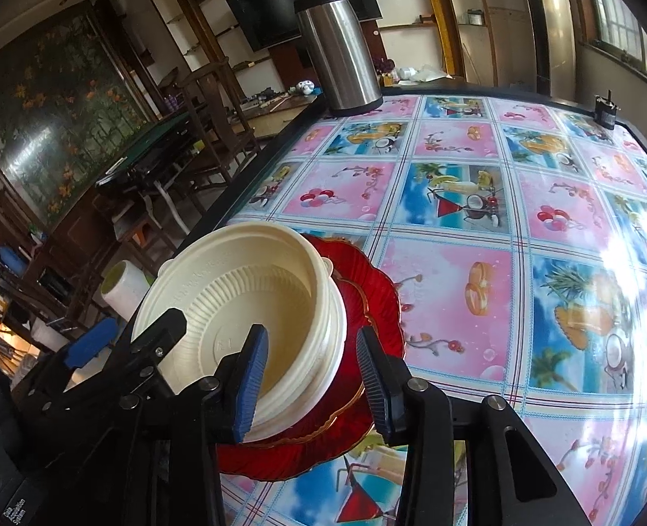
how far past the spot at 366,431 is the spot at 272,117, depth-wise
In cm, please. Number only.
204.7

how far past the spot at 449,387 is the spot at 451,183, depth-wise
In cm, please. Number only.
12.7

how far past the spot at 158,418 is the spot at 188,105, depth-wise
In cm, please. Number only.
95.1

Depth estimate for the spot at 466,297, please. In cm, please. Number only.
20.5

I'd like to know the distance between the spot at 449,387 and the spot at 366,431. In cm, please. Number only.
7.8

